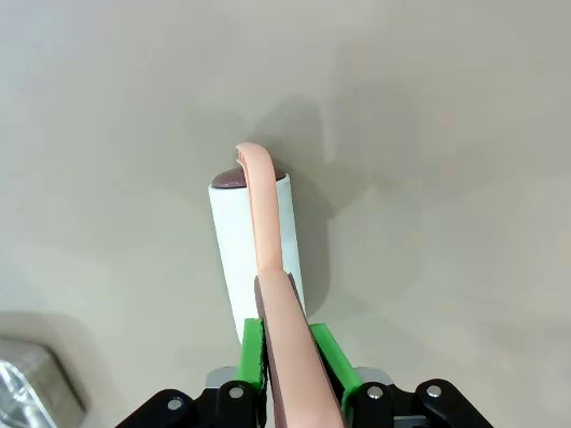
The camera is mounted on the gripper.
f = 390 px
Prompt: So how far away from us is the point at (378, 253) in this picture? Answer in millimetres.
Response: 235 mm.

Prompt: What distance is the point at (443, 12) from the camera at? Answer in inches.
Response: 7.0 in.

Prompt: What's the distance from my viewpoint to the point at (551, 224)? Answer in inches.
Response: 7.8 in.

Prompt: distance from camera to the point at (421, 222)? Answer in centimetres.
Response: 22.2 cm.

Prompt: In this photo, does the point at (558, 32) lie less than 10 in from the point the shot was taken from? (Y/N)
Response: Y.

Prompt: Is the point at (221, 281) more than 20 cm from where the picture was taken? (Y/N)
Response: Y.

